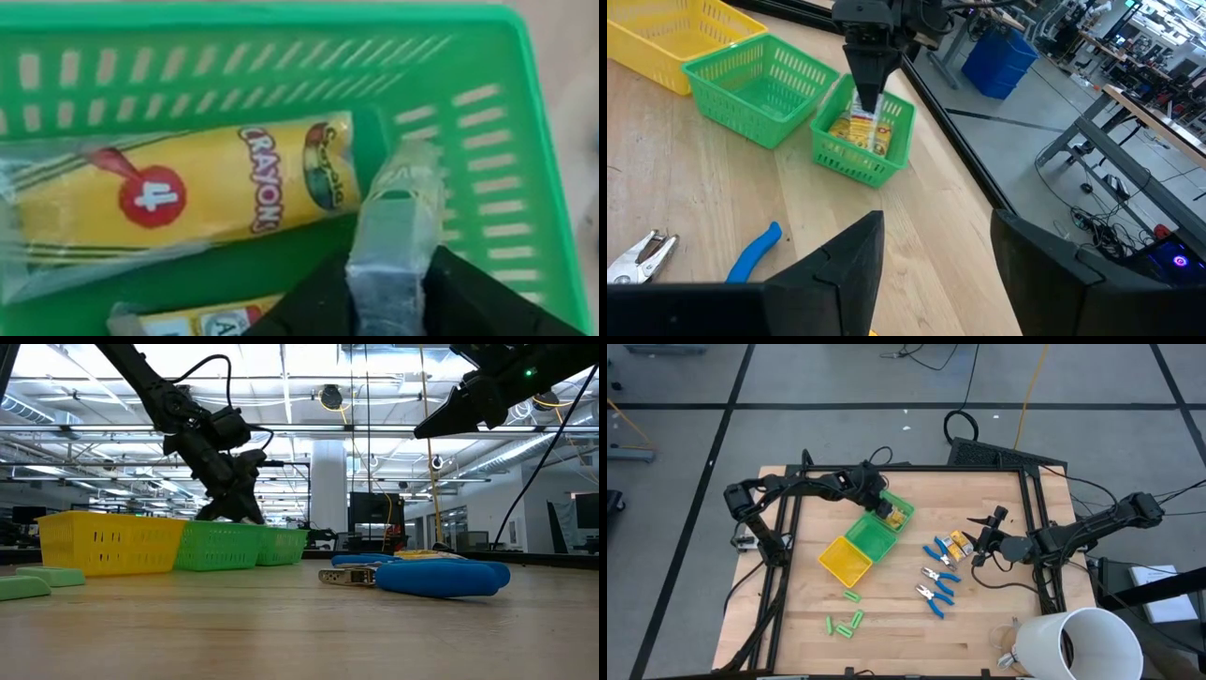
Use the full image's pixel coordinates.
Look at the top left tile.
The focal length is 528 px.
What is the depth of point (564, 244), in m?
0.150
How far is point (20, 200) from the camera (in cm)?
11.6
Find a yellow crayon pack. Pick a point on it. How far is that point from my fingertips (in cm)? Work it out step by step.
Where the fingertips would meet: at (384, 264), depth ≈ 11.0 cm
Yellow crayon pack: at (392, 225), depth ≈ 9.3 cm
Forward = object depth - fingertip depth = 9.3 - 11.0 = -1.7 cm
Right of the fingertips ≈ 0.0 cm
Down from the fingertips ≈ -1.0 cm
Straight-line distance = √(forward² + right² + down²) = √((-1.7)² + 0.0² + (-1.0)²) = 2.0 cm
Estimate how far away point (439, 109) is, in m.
0.168
